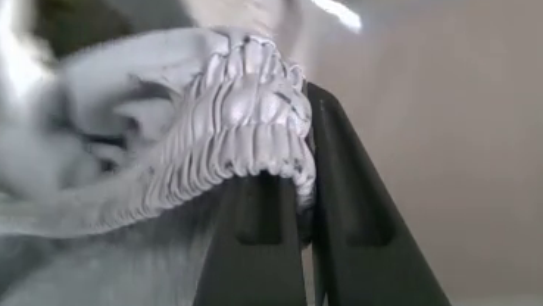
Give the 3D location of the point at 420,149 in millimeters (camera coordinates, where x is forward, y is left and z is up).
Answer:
(1143, -354, 10)

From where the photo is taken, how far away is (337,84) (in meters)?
1.392

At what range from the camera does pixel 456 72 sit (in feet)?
3.790

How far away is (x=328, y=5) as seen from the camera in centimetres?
158.5

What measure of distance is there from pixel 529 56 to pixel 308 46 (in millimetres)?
668

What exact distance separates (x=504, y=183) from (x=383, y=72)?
462mm

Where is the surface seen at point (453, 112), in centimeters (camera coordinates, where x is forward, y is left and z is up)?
(111.6, -42.7, 9.5)

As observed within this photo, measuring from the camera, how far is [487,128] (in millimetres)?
1045

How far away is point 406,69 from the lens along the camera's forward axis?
1.259m

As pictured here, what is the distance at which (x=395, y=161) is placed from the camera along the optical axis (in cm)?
117.7

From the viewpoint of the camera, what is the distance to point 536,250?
886 millimetres

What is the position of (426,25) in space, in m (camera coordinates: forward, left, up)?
(1.272, -0.419, 0.345)

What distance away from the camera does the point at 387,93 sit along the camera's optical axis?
1.270 metres

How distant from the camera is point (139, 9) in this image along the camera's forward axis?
0.837 meters
